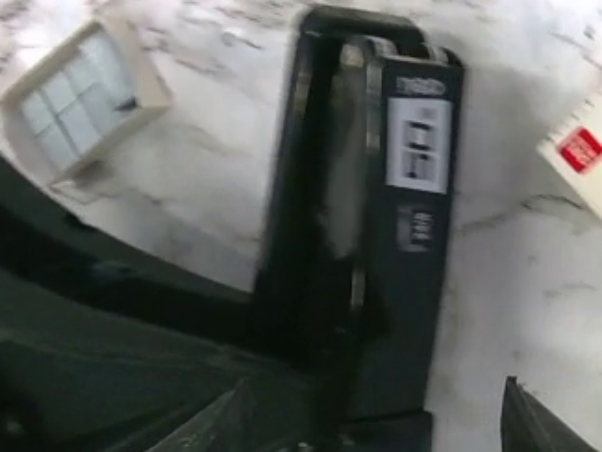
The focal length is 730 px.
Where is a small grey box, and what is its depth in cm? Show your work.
Pixel: (86, 95)
Edge pixels: (45, 55), (112, 144)
Span in the image = √((112 - 45)² + (144 - 55)²) = 111 px
True span ≈ 3.4 cm
Depth = focal length · true span / span in the image = 730 · 3.4 / 111 = 22.4 cm
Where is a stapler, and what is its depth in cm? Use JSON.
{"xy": [382, 234], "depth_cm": 15.7}
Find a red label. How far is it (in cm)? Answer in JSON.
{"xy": [582, 150], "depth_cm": 17.1}
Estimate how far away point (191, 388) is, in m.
0.172
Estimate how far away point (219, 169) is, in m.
0.228
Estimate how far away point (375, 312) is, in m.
0.163
